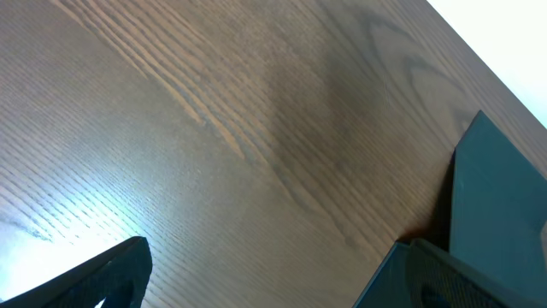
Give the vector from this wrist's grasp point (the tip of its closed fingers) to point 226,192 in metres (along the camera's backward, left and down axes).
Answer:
(-0.219, 0.054, 0.009)

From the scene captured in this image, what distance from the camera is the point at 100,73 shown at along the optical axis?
11.36 inches

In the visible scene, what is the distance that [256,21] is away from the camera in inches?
13.21

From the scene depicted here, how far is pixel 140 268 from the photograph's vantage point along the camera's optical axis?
91 mm

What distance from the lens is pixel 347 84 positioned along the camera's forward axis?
1.184 feet

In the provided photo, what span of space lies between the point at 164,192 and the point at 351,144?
231mm

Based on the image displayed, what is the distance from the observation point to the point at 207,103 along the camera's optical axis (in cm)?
31.5

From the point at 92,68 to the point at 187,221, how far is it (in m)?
0.189

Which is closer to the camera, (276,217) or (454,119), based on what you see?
(276,217)

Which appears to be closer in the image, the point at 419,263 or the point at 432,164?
the point at 419,263

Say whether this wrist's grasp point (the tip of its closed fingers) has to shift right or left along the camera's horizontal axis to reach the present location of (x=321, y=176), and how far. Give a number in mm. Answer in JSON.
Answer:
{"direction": "right", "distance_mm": 58}

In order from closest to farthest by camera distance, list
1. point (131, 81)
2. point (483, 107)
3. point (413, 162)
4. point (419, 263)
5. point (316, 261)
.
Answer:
1. point (419, 263)
2. point (131, 81)
3. point (316, 261)
4. point (413, 162)
5. point (483, 107)

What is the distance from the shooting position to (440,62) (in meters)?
0.401

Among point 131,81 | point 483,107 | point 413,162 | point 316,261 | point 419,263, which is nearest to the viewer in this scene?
point 419,263

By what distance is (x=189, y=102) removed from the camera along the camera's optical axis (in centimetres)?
31.0

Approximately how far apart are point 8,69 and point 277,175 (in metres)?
0.290

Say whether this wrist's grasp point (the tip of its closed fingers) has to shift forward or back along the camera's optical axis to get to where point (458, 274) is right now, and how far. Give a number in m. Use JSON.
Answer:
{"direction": "back", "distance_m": 0.028}

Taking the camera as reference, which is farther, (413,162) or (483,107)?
(483,107)

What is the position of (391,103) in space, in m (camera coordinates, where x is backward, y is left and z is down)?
(-0.375, -0.156, -0.069)

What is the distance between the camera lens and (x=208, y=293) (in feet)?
0.995

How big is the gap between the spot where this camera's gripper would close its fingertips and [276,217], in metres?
0.235

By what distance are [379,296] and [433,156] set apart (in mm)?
202

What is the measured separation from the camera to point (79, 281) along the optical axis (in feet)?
0.211

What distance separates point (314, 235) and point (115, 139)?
0.248 m

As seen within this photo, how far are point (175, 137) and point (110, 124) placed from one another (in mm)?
66

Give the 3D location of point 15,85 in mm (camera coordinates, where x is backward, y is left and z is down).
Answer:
(-269, 255, -68)

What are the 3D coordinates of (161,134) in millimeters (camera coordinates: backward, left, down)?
(-301, 124, -21)
